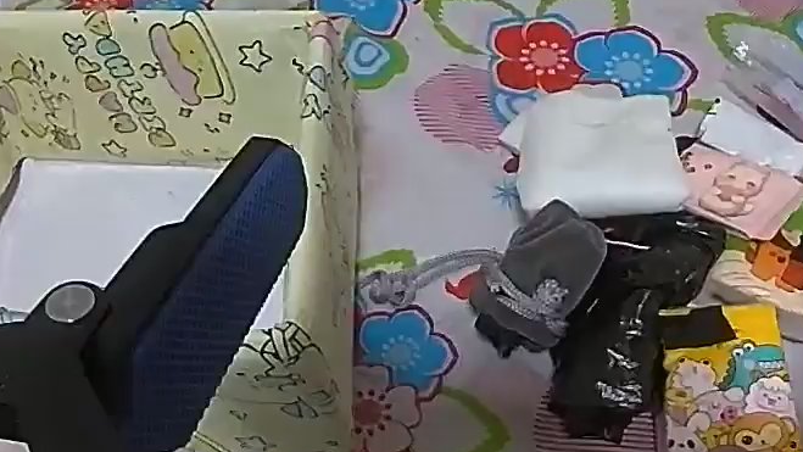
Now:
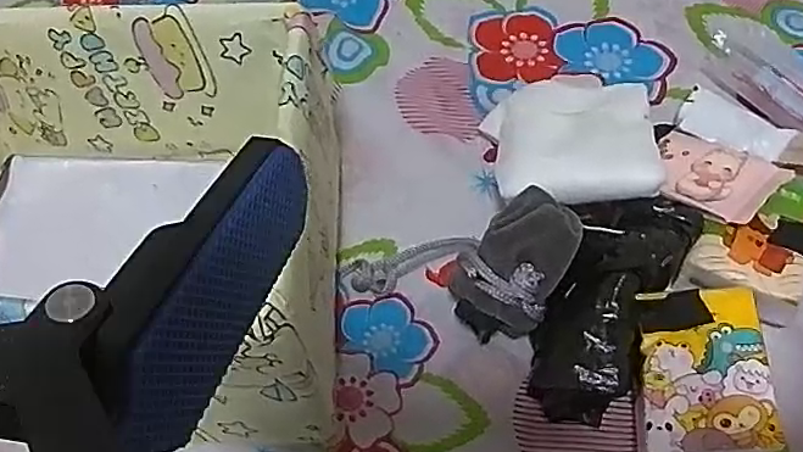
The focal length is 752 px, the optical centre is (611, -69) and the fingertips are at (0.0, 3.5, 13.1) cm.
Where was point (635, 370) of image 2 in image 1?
[657, 387]
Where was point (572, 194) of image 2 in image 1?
[595, 208]
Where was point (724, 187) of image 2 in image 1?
[747, 201]
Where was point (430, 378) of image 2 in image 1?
[450, 392]
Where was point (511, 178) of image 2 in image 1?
[533, 191]
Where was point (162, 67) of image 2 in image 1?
[179, 73]
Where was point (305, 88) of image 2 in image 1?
[328, 99]
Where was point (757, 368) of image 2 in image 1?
[779, 385]
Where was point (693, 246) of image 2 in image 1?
[716, 262]
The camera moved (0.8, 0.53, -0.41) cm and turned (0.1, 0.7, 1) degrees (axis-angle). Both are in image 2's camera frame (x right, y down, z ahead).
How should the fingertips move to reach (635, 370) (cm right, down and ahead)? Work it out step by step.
In image 1: (657, 387)
Lens distortion: too large to triangulate
Estimated depth ≈ 24.6 cm
Right of the camera ≈ 0.9 cm
Down from the camera ≈ 16.4 cm
From the fingertips = (right, down, depth) - fingertips = (0.9, 16.4, 24.6) - (0.0, 3.5, 13.1) = (0.9, 12.9, 11.5) cm
Between the fingers? no
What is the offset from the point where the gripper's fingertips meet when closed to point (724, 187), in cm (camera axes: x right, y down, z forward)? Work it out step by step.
In image 1: (747, 201)
Lens distortion: too large to triangulate
Estimated depth ≈ 31.6 cm
Right of the camera ≈ 5.0 cm
Down from the camera ≈ 11.3 cm
From the fingertips = (right, down, depth) - fingertips = (5.0, 11.3, 31.6) - (0.0, 3.5, 13.1) = (5.0, 7.8, 18.5) cm
Between the fingers? no
